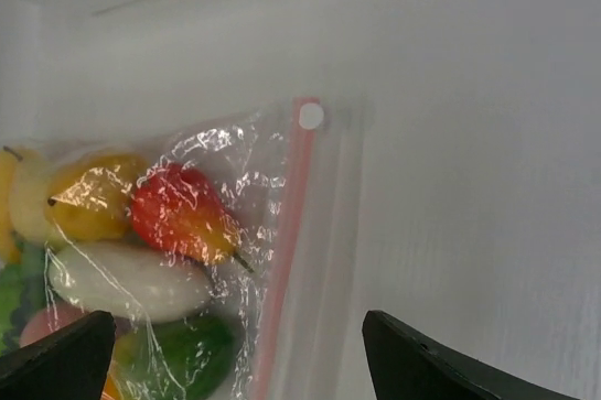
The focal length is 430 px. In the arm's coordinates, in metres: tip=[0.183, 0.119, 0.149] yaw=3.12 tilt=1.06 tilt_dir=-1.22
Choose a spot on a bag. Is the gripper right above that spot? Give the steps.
Bag: at (165, 233)
Going straight down, the gripper lands at: (361, 308)
Gap right in the image ~ -0.120 m
Gap up in the image ~ 0.049 m
Image right, in the arm's axes = (cos(yaw), sin(yaw)) = (cos(3.12), sin(3.12)) = (-1.000, 0.022)
Image up, in the arm's axes = (-sin(yaw), cos(yaw)) = (-0.022, -1.000)
Move = gap right * image right + gap up * image up = -0.120 * (-1.000, 0.022) + 0.049 * (-0.022, -1.000) = (0.119, -0.052) m
Goal = tip + move = (0.183, 0.119) + (0.119, -0.052) = (0.302, 0.067) m
Distance to move = sqrt(0.119**2 + (-0.052)**2) = 0.130 m
Lined up (within 0.02 m)? 0.130 >= 0.02, so no
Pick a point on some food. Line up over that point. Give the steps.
Food: at (136, 283)
Going straight down, the gripper lands at: (361, 308)
Gap right in the image ~ -0.135 m
Gap up in the image ~ 0.015 m
Image right, in the arm's axes = (cos(yaw), sin(yaw)) = (cos(3.12), sin(3.12)) = (-1.000, 0.022)
Image up, in the arm's axes = (-sin(yaw), cos(yaw)) = (-0.022, -1.000)
Move = gap right * image right + gap up * image up = -0.135 * (-1.000, 0.022) + 0.015 * (-0.022, -1.000) = (0.135, -0.018) m
Goal = tip + move = (0.183, 0.119) + (0.135, -0.018) = (0.318, 0.101) m
Distance to move = sqrt(0.135**2 + (-0.018)**2) = 0.136 m
Lined up before the move (within 0.02 m)? 0.136 >= 0.02, so no
